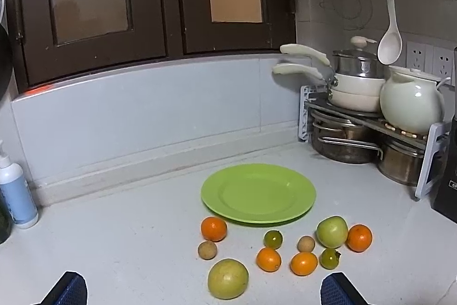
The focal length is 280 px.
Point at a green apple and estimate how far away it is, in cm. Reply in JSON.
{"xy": [332, 231], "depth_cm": 38.5}
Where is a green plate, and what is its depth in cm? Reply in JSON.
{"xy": [258, 193], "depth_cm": 55.5}
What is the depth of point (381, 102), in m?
0.516
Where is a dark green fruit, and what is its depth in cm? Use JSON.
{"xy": [329, 258], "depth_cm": 35.9}
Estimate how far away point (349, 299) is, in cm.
8.4
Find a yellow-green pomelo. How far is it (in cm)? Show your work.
Position in the image: (228, 279)
Edge pixels: (228, 258), (228, 300)
Span in the image = 300 - 258 = 42 px
True span ≈ 5.1 cm
Distance = focal length · true span / span in the image = 280 · 5.1 / 42 = 34.0 cm
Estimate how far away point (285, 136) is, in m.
0.776
